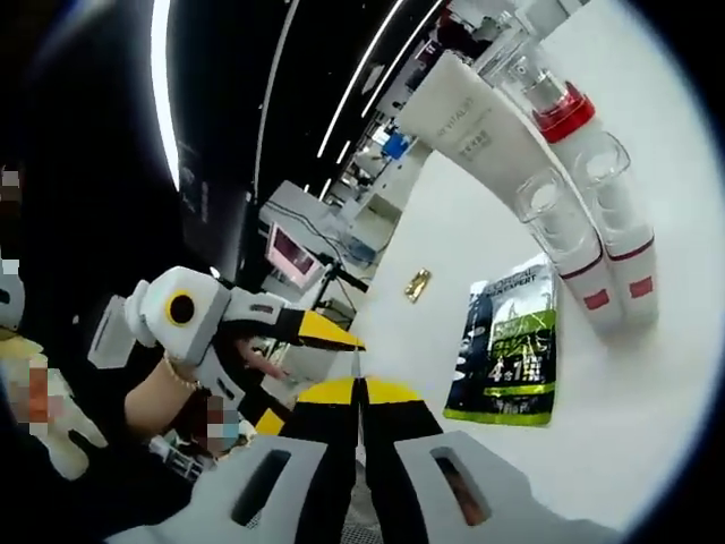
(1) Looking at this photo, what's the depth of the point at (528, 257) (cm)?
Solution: Its depth is about 21 cm.
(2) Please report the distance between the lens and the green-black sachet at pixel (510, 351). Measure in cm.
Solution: Close to 17 cm.
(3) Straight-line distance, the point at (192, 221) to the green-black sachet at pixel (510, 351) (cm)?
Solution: It's about 107 cm.
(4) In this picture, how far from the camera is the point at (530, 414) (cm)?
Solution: Approximately 12 cm.
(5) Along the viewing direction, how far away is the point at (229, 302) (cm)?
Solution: That's 20 cm.
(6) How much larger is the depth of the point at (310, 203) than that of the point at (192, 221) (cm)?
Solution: Something like 369 cm.
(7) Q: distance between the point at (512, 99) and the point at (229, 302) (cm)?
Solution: ~26 cm
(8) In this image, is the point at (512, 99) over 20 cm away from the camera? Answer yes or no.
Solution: no
